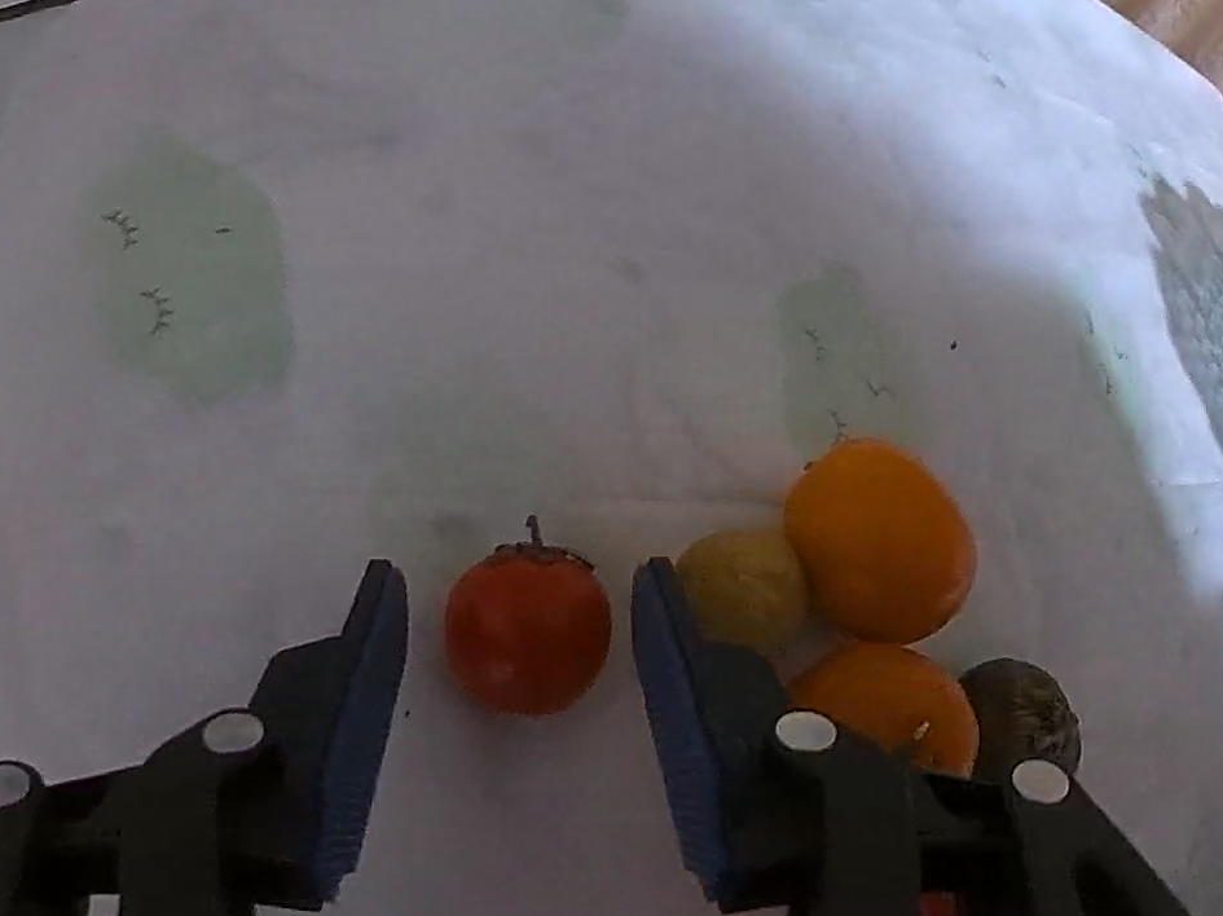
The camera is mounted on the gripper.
Q: In camera-relative terms, what left/right, up/down and forward/back movement carries the red tomato @ (x=529, y=619) to the position of the large yellow-orange fruit @ (x=883, y=542)? Report lengths in mm.
A: 63 mm right, 7 mm up and 12 mm forward
Q: Hey, can you tell me if the red tomato @ (x=529, y=619) is narrower than 13 mm? Return a boolean.
A: false
